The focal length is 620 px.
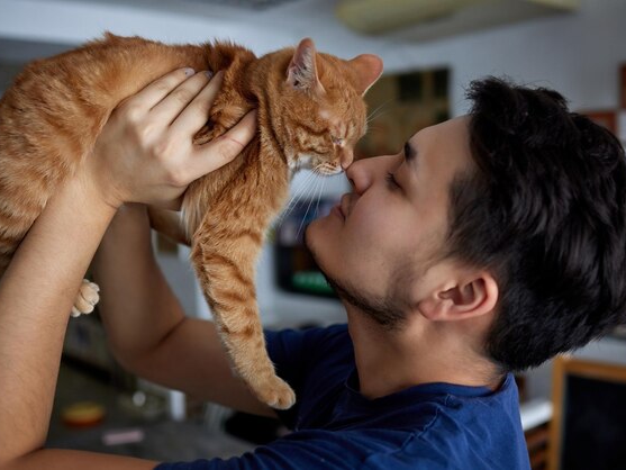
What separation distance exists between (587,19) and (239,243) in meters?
2.80

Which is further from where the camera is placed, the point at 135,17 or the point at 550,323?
the point at 135,17

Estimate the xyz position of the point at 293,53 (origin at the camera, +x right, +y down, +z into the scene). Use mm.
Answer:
(-37, -357, 1221)

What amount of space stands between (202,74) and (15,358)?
1.84 ft

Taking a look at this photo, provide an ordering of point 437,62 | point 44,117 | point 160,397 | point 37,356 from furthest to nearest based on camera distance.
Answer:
point 437,62, point 160,397, point 44,117, point 37,356

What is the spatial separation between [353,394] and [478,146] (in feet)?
1.35

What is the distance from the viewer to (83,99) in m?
1.05

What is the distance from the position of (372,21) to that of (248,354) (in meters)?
2.56

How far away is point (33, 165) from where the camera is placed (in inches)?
40.7

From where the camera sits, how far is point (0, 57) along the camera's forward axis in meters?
3.37

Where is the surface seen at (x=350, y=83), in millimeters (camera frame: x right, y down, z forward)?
(77, -313, 1285)

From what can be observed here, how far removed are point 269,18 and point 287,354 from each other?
10.1ft

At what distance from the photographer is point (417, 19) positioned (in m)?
3.21

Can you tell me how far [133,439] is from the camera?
2443 millimetres

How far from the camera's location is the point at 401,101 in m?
4.07

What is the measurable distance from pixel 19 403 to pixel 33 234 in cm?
25

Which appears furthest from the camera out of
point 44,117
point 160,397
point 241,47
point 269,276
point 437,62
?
point 269,276

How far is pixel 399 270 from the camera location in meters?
0.90

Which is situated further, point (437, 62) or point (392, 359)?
point (437, 62)

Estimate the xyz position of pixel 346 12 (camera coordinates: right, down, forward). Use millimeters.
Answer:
(168, -1108, 3096)

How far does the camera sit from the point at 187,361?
46.9 inches

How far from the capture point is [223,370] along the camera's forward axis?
119 cm

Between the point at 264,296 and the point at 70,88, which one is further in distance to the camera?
the point at 264,296
